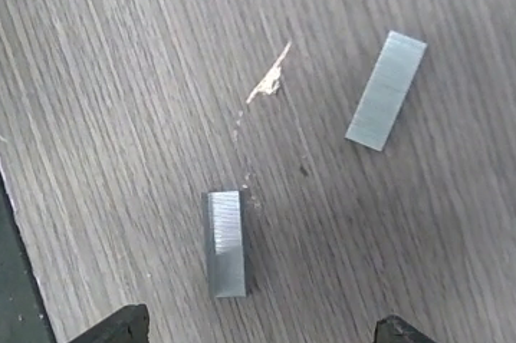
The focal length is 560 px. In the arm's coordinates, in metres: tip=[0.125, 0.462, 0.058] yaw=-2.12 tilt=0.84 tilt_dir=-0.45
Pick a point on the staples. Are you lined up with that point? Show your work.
Staples: at (224, 243)
Going straight down, the gripper lands at: (274, 301)
Gap right in the image: about -0.017 m
Gap up in the image: about 0.020 m
Image right, in the arm's axes = (cos(yaw), sin(yaw)) = (cos(-2.12), sin(-2.12)) = (-0.522, -0.853)
Image up, in the arm's axes = (-sin(yaw), cos(yaw)) = (0.853, -0.522)
Move = gap right * image right + gap up * image up = -0.017 * (-0.522, -0.853) + 0.020 * (0.853, -0.522) = (0.026, 0.004) m
New position = tip + move = (0.125, 0.462) + (0.026, 0.004) = (0.151, 0.466) m
Length of the move = sqrt(0.026^2 + 0.004^2) = 0.026 m
Lined up (within 0.02 m)? 0.026 >= 0.02, so no
